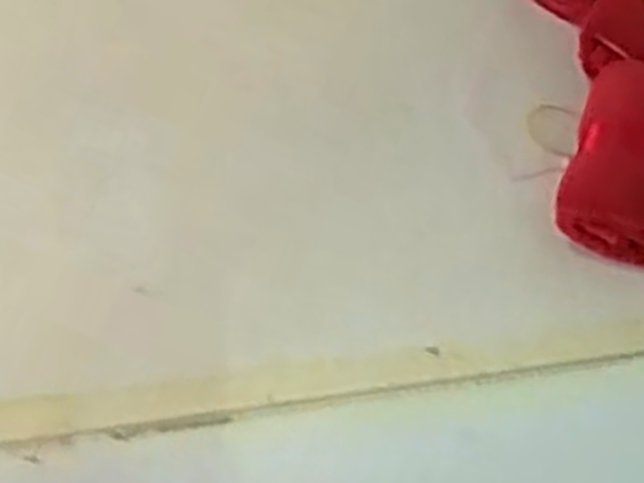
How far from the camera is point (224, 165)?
673mm

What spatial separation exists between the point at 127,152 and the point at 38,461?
0.214m

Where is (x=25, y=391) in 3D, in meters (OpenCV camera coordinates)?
(-0.160, 0.082, 0.581)

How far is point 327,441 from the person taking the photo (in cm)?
56.1

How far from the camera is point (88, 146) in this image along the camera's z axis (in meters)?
0.681

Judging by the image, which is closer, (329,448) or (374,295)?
(329,448)

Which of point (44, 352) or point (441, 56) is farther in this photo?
point (441, 56)

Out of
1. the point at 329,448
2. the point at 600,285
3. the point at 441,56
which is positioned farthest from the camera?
the point at 441,56

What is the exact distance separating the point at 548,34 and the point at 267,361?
0.343 metres

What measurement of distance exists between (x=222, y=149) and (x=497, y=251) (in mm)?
191

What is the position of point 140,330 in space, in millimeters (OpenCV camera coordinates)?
(-103, 51, 604)

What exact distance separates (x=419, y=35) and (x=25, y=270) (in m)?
0.345

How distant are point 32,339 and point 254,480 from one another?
0.153 meters

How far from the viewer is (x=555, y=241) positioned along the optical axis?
0.641m

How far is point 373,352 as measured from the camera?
597mm

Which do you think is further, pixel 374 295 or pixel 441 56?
pixel 441 56

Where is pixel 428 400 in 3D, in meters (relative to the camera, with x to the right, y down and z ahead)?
(0.060, 0.089, 0.575)

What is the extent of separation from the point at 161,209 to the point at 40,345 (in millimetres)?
113

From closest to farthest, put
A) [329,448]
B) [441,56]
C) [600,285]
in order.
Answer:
1. [329,448]
2. [600,285]
3. [441,56]

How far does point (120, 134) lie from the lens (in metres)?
0.687

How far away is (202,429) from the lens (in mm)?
564

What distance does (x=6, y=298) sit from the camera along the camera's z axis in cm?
60.9

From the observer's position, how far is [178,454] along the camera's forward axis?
0.554m
